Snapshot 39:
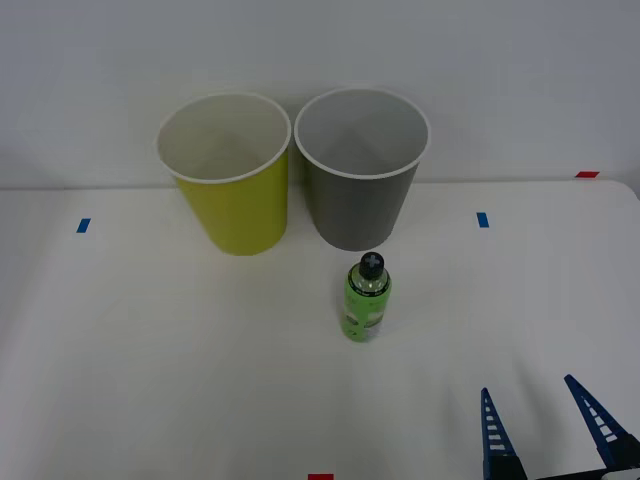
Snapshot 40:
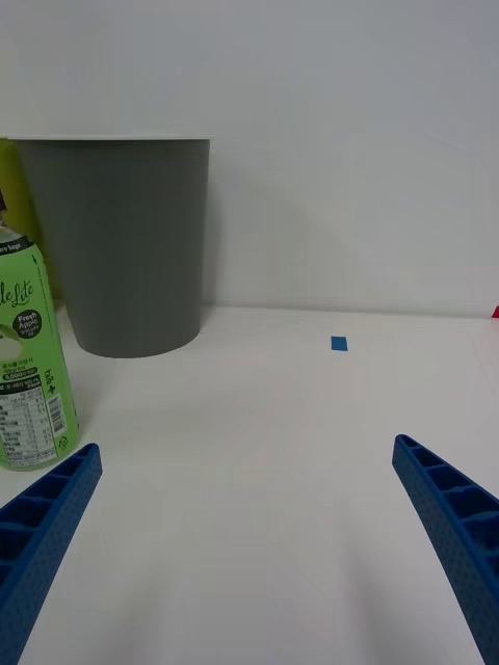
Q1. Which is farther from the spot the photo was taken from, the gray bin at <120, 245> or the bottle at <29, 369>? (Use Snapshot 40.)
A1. The gray bin.

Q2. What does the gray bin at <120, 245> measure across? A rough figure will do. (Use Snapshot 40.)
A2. 165 millimetres.

